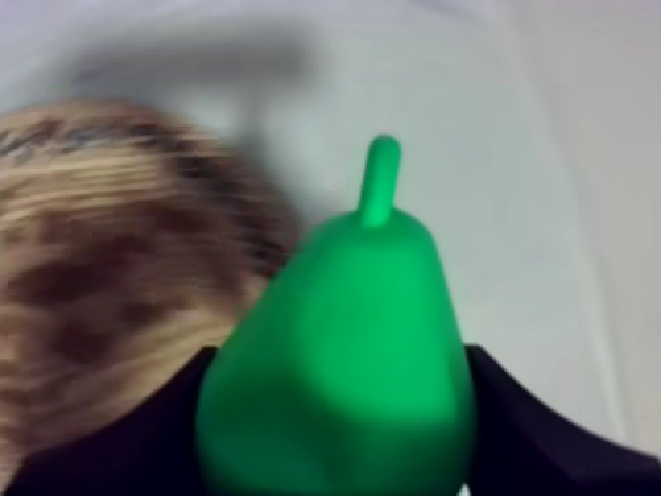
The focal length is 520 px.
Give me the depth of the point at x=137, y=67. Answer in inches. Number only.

10.8

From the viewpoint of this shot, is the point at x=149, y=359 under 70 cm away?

Yes.

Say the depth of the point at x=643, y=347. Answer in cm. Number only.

40.3

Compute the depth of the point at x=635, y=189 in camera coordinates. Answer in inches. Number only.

13.9

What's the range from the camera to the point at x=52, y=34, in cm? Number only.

25.5

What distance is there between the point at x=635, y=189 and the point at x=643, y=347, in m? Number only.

0.155

